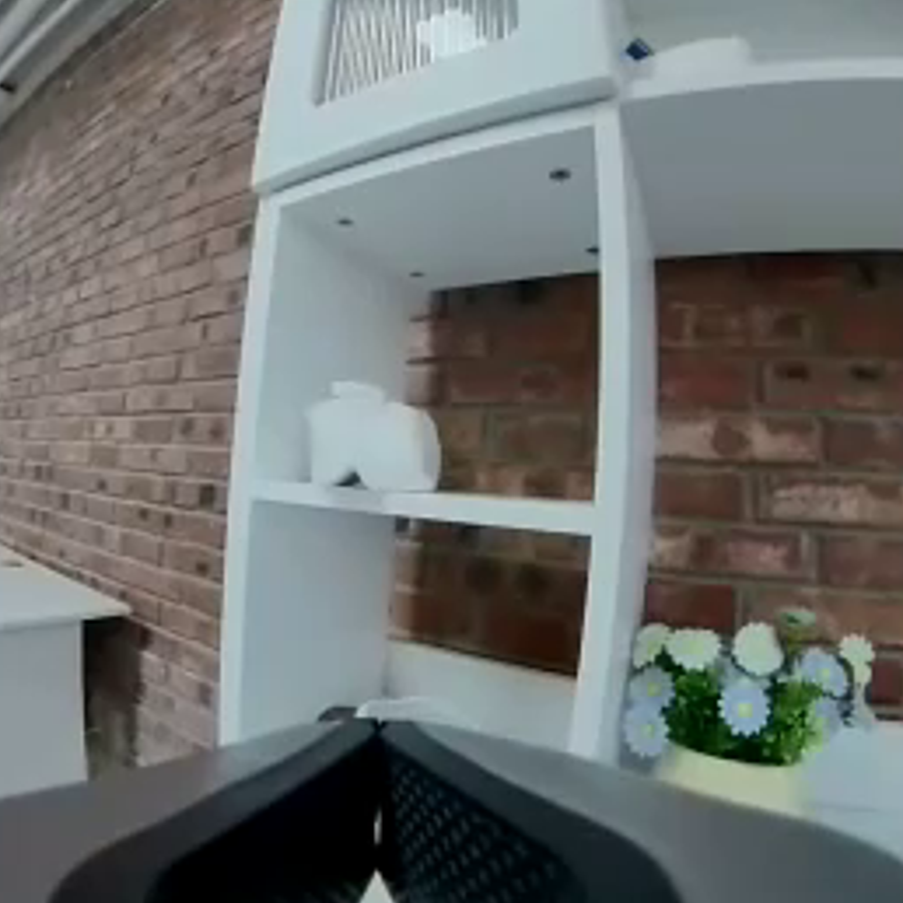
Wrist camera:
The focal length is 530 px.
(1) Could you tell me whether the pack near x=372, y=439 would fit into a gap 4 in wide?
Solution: yep
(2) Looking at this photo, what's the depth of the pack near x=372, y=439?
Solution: 33.0 cm
